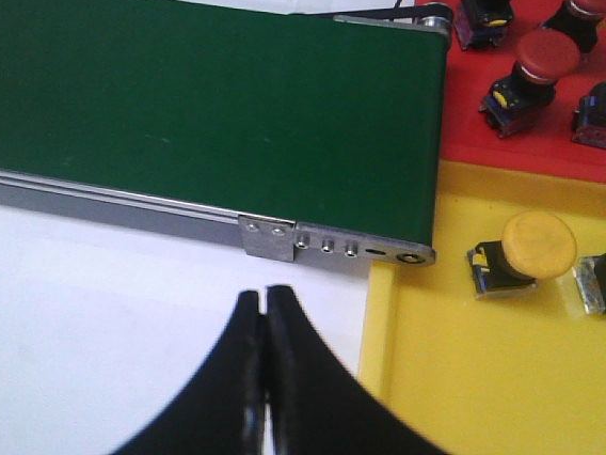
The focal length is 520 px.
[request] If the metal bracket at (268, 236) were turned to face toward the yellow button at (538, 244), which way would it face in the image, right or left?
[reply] Right.
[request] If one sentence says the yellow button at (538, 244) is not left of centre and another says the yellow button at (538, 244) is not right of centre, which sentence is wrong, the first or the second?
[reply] The second.
